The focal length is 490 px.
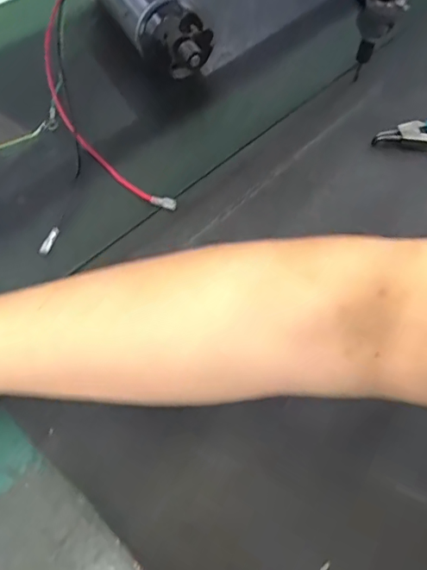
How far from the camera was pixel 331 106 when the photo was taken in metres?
0.524

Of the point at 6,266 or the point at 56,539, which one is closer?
the point at 56,539

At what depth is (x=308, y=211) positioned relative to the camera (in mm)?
464

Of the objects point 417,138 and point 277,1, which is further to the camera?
point 277,1

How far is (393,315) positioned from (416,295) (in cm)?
1.4

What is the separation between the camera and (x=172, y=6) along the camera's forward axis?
51.0 centimetres

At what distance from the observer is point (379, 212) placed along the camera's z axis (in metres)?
0.473

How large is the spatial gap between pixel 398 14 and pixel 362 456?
36.4 cm

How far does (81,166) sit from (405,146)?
312 millimetres

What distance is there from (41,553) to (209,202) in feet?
0.979

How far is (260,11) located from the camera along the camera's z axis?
71.2 centimetres

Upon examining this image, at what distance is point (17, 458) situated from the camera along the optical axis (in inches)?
12.91

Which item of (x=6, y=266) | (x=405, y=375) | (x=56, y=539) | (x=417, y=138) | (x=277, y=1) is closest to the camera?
(x=405, y=375)

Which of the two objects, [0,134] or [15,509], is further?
[0,134]

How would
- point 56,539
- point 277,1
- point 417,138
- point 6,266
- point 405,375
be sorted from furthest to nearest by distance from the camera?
point 277,1
point 417,138
point 6,266
point 56,539
point 405,375

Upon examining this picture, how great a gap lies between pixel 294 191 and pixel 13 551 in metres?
0.350

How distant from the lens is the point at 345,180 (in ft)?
1.522

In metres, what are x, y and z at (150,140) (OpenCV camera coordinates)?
(-0.064, -0.149, 0.498)

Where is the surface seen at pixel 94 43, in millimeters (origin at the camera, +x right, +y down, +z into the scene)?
(-144, -293, 584)

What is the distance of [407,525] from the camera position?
0.313 metres

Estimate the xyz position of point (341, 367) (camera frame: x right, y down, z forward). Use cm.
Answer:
(6.4, 4.1, 24.8)

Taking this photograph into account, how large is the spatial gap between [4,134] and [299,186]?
12.15 inches

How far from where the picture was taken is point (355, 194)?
46.9 cm
